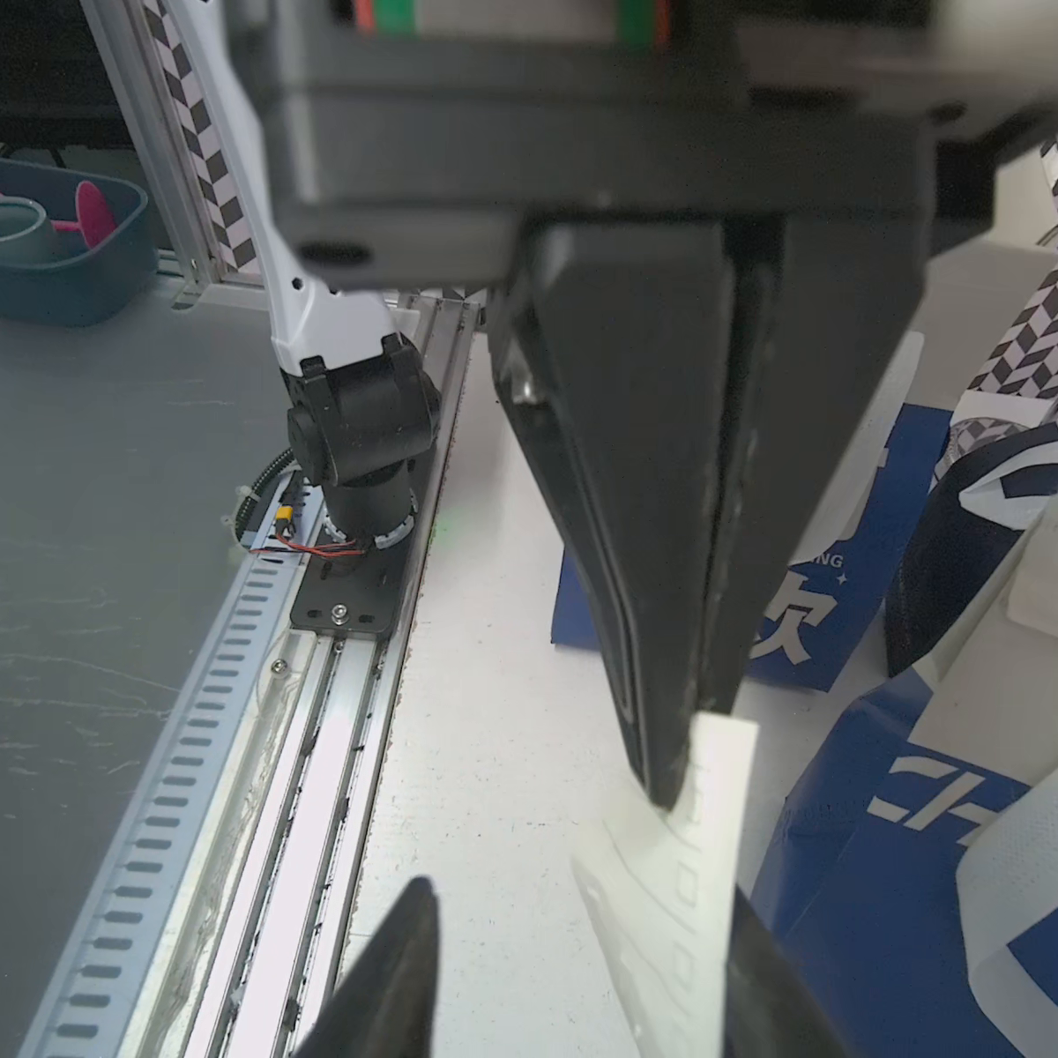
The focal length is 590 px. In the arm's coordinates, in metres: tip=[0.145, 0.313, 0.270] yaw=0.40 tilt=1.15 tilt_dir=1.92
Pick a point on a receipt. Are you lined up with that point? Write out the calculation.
Receipt: at (678, 915)
Going straight down, the gripper lands at: (468, 1007)
Offset right in the picture ≈ 0.017 m
Offset up in the picture ≈ -0.005 m (measured in the arm's xy plane; from this camera angle, the point appears above the landing spot)
Picture right, in the arm's axes = (cos(yaw), sin(yaw)) = (cos(0.40), sin(0.40)) = (0.921, 0.389)
Picture up, in the arm's axes = (-sin(yaw), cos(yaw)) = (-0.389, 0.921)
Move = offset right · picture right + offset up · picture up = 0.017 · (0.921, 0.389) + (-0.005) · (-0.389, 0.921) = (0.018, 0.002) m
Goal = tip + move = (0.145, 0.313) + (0.018, 0.002) = (0.163, 0.315) m
Length of the move = √(0.018² + 0.002²) = 0.018 m
Lined up (within 0.02 m)? 0.018 < 0.02, so yes
